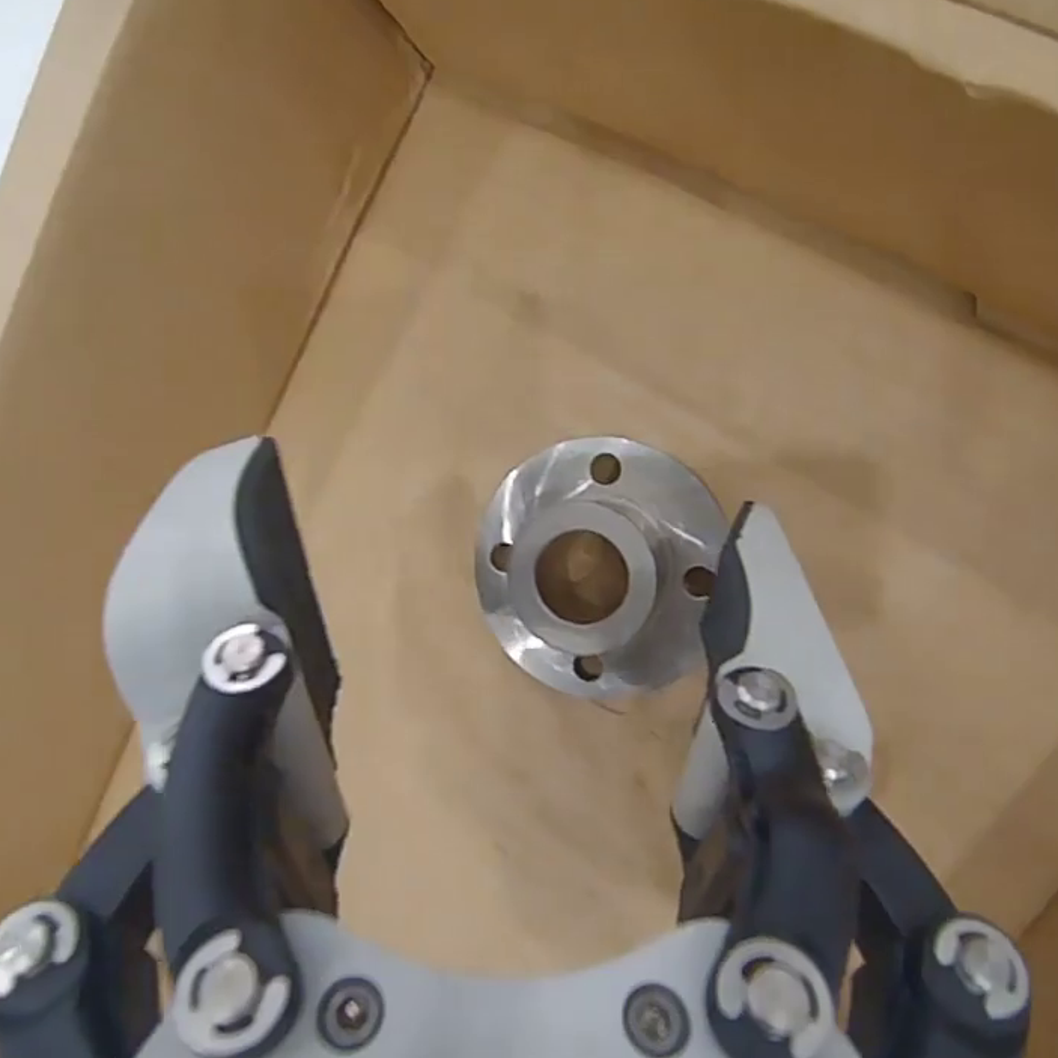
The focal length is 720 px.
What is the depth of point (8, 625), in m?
0.168
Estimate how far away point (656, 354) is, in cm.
15.2
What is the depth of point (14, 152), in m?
0.323
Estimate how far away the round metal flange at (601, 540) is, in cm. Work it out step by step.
Actual span: about 5.6 cm
Endpoints: (572, 692), (621, 438)
Apparent span = sqrt((621 - 572)^2 + (692 - 438)^2) = 259 px
Distance from the camera = focal length * actual span / apparent span = 720 * 5.6 / 259 = 15.6 cm
